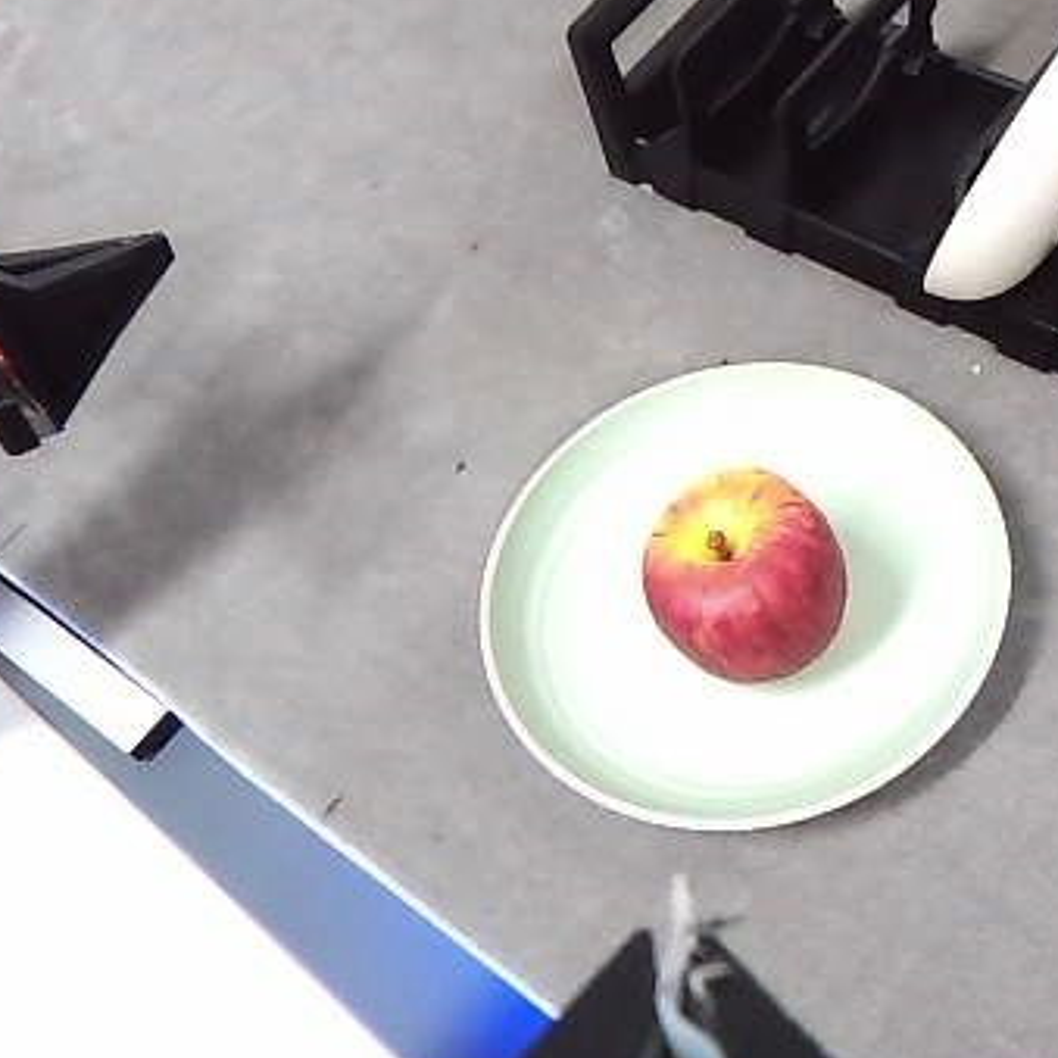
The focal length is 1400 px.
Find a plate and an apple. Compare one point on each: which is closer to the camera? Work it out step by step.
Plate: pixel (591, 607), depth ≈ 55.3 cm
Apple: pixel (747, 575), depth ≈ 47.2 cm
Comparison: 47.2 < 55.3
Closer: apple
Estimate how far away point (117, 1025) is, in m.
0.53
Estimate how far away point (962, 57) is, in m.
0.65
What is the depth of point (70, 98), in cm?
76.6
